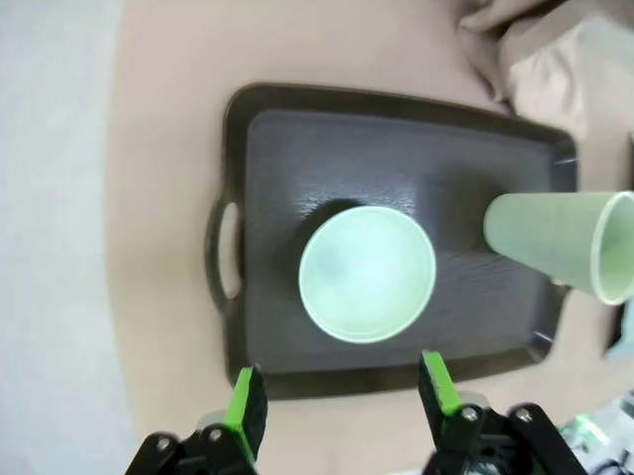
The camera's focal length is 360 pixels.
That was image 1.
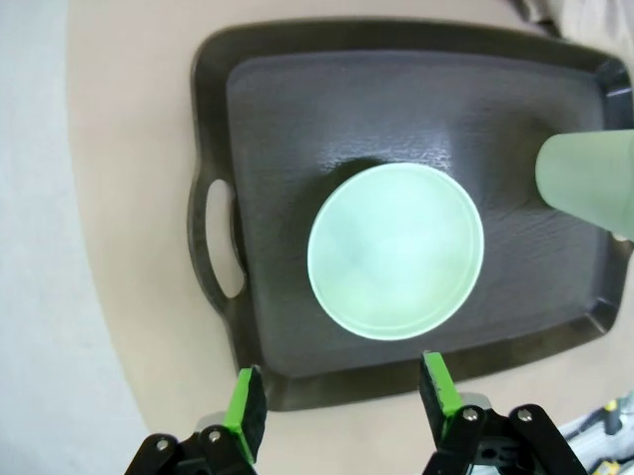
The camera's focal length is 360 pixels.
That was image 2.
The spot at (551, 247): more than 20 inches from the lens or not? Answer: No.
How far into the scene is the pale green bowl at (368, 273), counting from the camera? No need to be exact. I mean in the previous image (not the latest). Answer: I'd say 13 inches.
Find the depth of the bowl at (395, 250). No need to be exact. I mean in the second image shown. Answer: Its depth is about 10 inches.
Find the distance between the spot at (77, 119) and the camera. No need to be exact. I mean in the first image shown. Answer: Looks like 10 inches.
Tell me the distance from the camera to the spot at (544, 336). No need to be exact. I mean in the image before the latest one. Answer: Somewhere near 17 inches.
